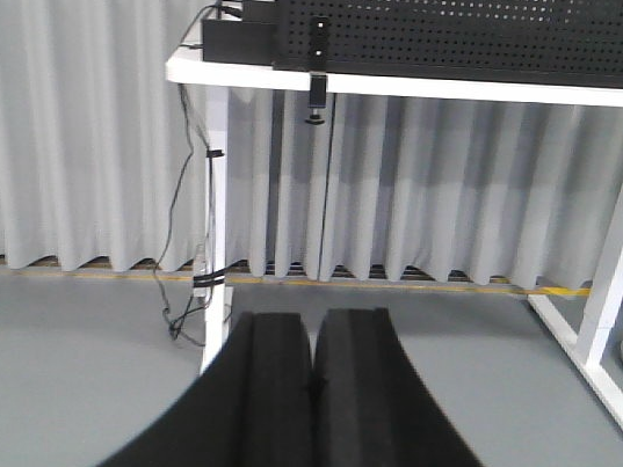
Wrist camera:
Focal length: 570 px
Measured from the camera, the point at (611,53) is 3.3 ft away.
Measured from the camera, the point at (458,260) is 6.6 ft away.
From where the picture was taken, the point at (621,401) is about 5.0 ft away.
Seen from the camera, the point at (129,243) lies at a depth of 6.2 ft.
